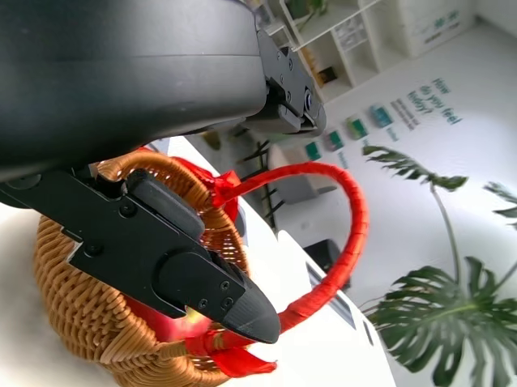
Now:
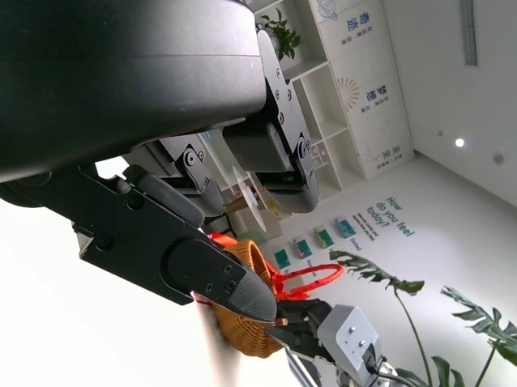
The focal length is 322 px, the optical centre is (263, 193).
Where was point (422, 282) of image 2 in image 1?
[465, 178]
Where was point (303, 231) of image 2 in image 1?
[335, 121]
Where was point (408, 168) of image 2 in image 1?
[464, 41]
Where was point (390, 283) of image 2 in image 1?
[428, 180]
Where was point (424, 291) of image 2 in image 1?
[465, 187]
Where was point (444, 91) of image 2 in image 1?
out of view
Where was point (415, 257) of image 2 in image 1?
[458, 147]
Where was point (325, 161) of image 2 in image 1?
[362, 38]
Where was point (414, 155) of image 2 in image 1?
[474, 22]
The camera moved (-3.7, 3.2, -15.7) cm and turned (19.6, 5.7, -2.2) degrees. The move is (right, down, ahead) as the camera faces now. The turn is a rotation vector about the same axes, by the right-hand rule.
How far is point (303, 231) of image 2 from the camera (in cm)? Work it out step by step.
In image 1: (335, 121)
Lens distortion: small
Without the rotation = (335, 121) rotated by (-19.6, -5.7, 2.2) degrees = (301, 235)
Disparity in y = 235 - 231 = 4 px, too small to triangulate
Depth ≈ 391.0 cm
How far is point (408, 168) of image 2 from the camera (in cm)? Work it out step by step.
In image 1: (464, 41)
Lens distortion: small
Without the rotation = (464, 41) rotated by (-19.6, -5.7, 2.2) degrees = (410, 171)
Disparity in y = 171 - 168 = 3 px, too small to triangulate
Depth ≈ 391.3 cm
